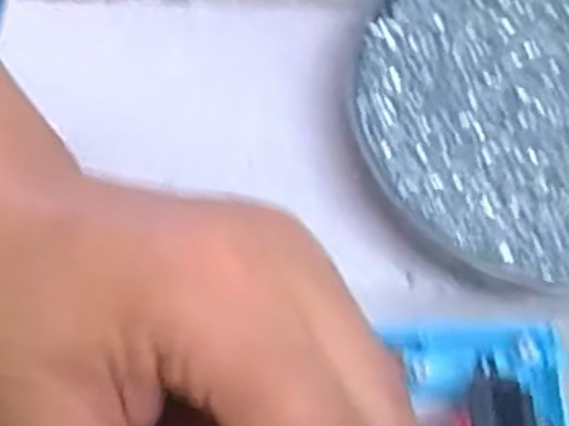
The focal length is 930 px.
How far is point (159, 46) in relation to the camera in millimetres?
338

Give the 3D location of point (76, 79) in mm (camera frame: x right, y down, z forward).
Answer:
(-75, -48, 348)

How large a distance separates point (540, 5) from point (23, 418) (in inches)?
8.94

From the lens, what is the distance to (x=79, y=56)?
346 millimetres

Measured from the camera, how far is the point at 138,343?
173 mm

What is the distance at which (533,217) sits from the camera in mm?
291

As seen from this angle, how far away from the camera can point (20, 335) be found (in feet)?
0.60

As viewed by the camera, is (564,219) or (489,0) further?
(489,0)

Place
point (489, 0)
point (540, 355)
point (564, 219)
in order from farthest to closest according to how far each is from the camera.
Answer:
point (489, 0) → point (564, 219) → point (540, 355)

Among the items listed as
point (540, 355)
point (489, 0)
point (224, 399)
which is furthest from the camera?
point (489, 0)

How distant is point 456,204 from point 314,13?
89mm

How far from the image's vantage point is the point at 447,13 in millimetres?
317

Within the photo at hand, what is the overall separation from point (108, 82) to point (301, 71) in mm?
72

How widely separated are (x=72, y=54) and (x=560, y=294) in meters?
0.19

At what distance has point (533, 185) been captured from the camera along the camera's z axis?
296mm

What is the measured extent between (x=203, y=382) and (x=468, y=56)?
18.4 centimetres

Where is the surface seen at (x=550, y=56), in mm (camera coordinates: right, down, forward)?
(91, -54, 317)

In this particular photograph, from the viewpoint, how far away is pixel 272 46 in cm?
33.1

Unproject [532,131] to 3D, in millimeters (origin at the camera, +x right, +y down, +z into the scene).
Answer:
(82, -27, 307)

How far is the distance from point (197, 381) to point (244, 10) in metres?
0.20

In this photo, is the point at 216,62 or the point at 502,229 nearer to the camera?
the point at 502,229

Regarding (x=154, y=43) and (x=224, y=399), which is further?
(x=154, y=43)

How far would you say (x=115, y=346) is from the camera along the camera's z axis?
17.5 cm
